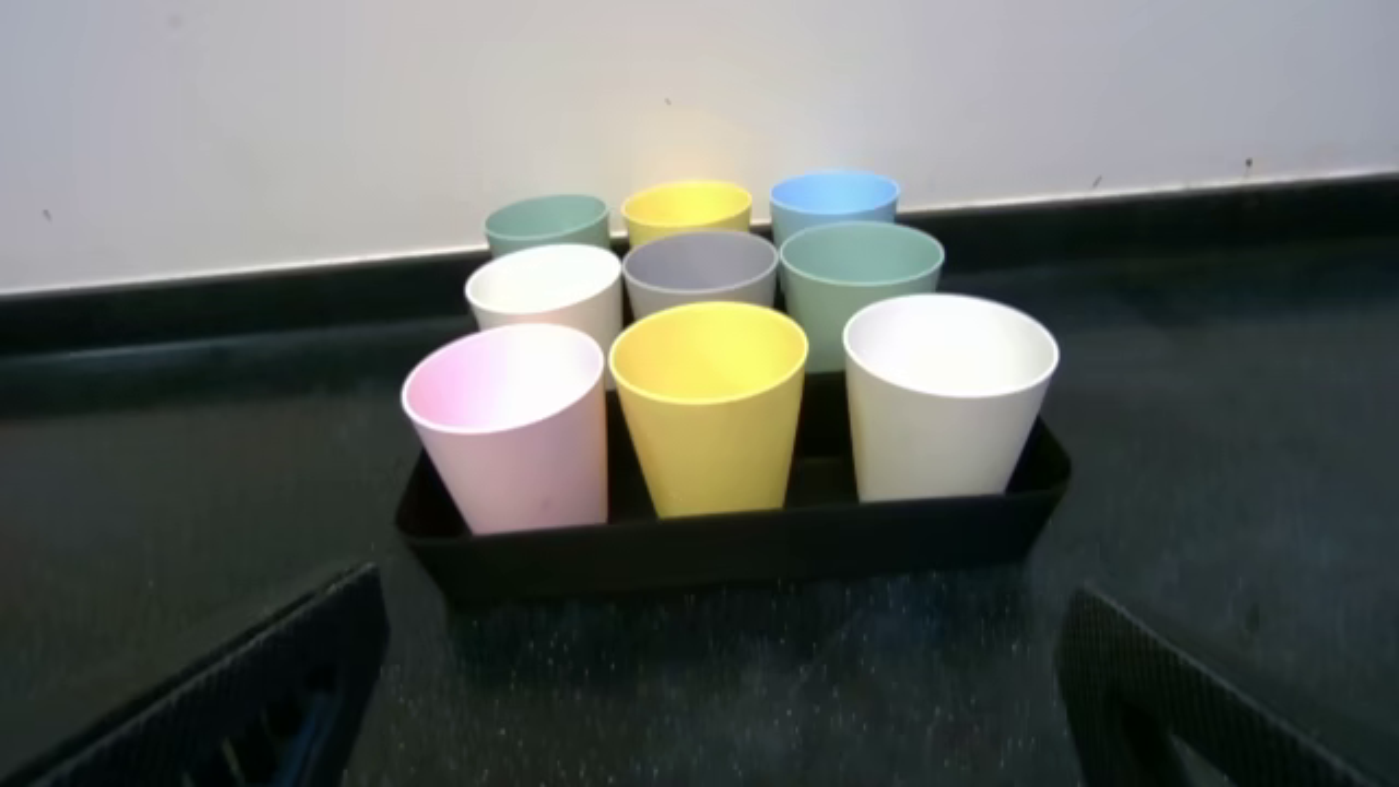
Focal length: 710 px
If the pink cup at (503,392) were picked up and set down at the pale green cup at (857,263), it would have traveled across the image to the right.
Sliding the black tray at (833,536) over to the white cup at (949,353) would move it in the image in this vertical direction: up.
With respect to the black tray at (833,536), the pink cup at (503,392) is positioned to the left in the frame.
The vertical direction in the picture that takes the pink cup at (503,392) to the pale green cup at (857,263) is up.
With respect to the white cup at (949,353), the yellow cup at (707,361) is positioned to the left in the frame.
